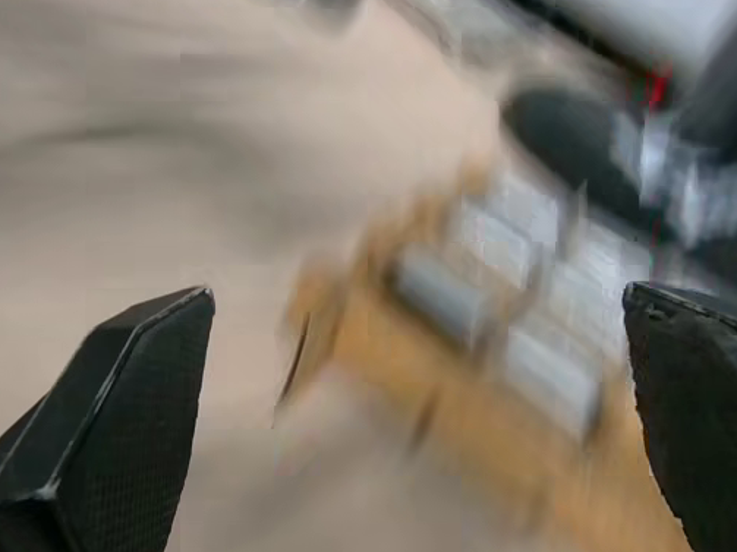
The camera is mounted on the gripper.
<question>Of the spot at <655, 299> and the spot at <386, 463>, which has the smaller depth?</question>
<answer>spot at <655, 299></answer>
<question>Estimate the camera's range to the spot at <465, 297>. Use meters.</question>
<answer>0.213</answer>
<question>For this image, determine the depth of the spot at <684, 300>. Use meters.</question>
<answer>0.085</answer>
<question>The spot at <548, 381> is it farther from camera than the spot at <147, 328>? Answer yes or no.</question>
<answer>Yes</answer>
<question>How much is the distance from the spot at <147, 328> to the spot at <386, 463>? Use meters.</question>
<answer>0.139</answer>
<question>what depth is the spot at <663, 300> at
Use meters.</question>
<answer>0.090</answer>
